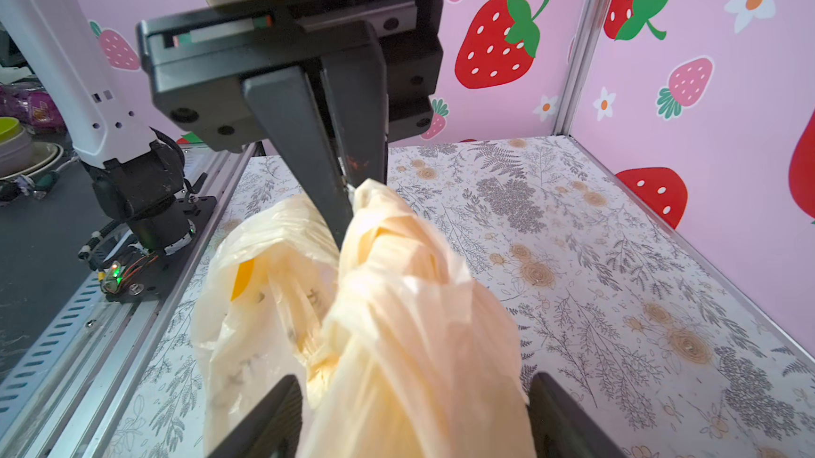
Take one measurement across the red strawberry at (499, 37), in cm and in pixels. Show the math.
Actual span ≈ 16.0 cm
Opposite edges: (468, 29), (537, 48)
Span in the image = sqrt((537 - 468)^2 + (48 - 29)^2) = 72 px
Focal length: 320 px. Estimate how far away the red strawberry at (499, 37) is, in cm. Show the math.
Depth = focal length * actual span / span in the image = 320 * 16.0 / 72 = 71.1 cm
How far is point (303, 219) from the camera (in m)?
0.132
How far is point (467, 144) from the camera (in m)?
0.712
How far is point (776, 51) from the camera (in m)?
0.383
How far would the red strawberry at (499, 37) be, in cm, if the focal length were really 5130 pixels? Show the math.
Depth = focal length * actual span / span in the image = 5130 * 16.0 / 72 = 1140.0 cm
